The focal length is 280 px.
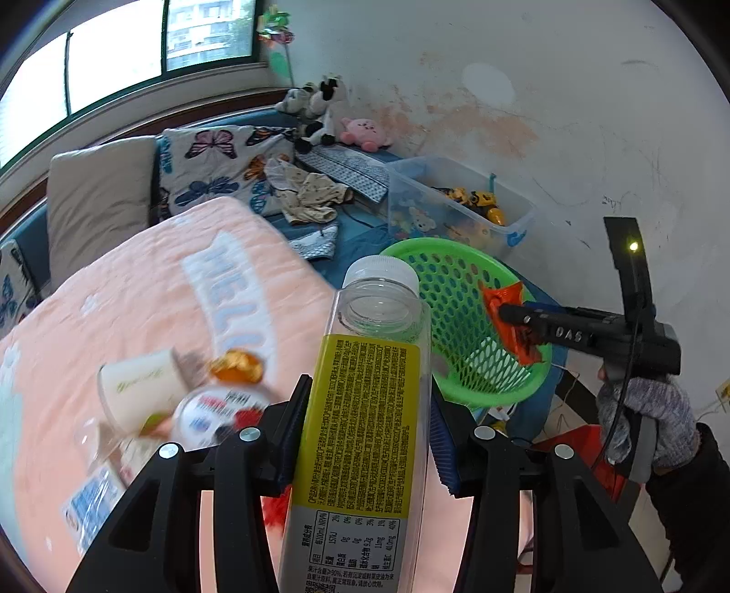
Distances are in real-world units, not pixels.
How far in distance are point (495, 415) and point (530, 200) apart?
678mm

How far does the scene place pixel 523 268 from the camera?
2.941 feet

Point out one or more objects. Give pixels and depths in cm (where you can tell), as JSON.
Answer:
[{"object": "clear bottle", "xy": [365, 411]}, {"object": "bed", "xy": [137, 297], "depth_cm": 29.7}]

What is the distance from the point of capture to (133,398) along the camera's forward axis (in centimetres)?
16.7

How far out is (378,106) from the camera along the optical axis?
38.63 inches

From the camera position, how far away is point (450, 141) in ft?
2.817

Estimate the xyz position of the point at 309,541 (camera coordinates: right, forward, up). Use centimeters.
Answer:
(-1.6, 6.0, -6.8)

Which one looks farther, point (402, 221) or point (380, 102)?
point (380, 102)

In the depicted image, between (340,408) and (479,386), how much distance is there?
43.2 cm

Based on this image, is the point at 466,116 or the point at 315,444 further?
the point at 466,116

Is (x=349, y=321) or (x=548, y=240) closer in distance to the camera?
(x=349, y=321)

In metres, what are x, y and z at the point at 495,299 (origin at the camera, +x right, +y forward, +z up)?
(0.136, 0.268, 0.011)

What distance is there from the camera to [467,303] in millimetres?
475

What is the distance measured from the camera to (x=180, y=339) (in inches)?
10.61

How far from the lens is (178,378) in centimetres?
19.7

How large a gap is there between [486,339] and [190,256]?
19.93 inches

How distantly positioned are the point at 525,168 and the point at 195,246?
92.4 centimetres

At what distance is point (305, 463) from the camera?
0.251ft
